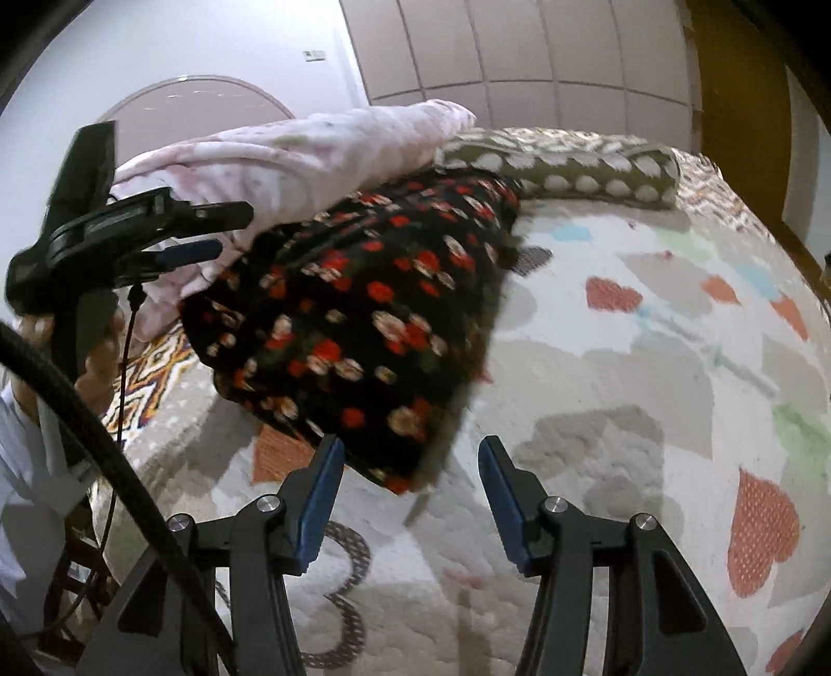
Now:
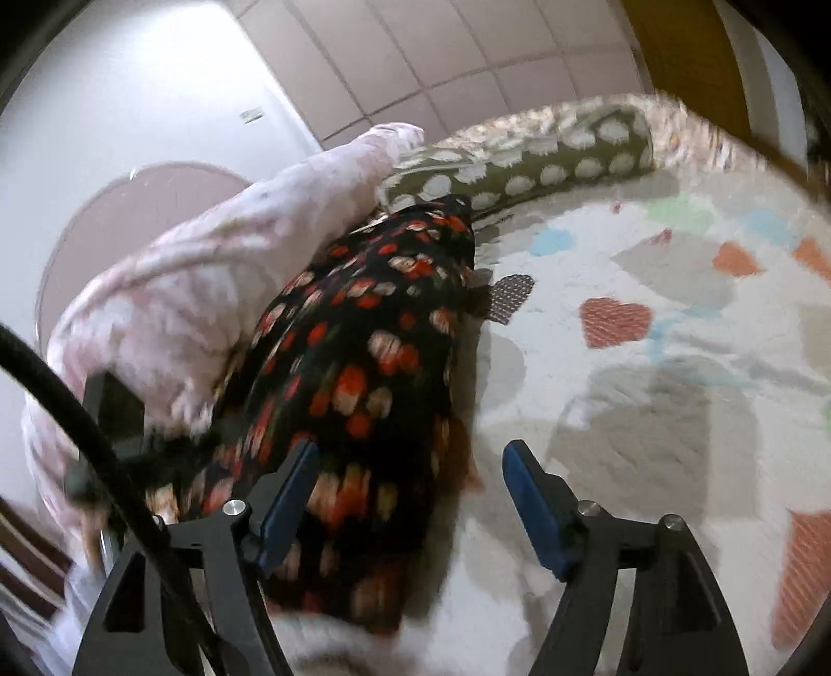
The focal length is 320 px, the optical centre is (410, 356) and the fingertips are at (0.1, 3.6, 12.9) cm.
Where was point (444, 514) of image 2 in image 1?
[456, 404]
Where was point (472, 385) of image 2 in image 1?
[492, 311]
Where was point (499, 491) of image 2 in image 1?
[505, 385]
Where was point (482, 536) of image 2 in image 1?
[486, 422]
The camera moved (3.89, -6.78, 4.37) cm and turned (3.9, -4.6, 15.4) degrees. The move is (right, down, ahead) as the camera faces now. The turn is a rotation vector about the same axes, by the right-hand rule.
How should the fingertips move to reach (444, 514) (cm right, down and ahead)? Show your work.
In image 1: (456, 404)
Lens distortion: too large to triangulate
Estimated depth ~ 17.1 cm
Right of the camera ~ 2.0 cm
Down from the camera ~ 9.2 cm
From the fingertips = (right, down, depth) - fingertips = (2.0, 9.2, 17.1) - (0.1, 3.6, 12.9) = (1.9, 5.6, 4.2) cm
Would the fingertips close on that exact spot? no
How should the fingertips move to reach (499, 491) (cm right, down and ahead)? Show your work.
In image 1: (505, 385)
Lens distortion: too large to triangulate
Estimated depth ~ 17.1 cm
Right of the camera ~ 5.2 cm
Down from the camera ~ 7.9 cm
From the fingertips = (right, down, depth) - fingertips = (5.2, 7.9, 17.1) - (0.1, 3.6, 12.9) = (5.1, 4.3, 4.2) cm
Would the fingertips close on that exact spot? no
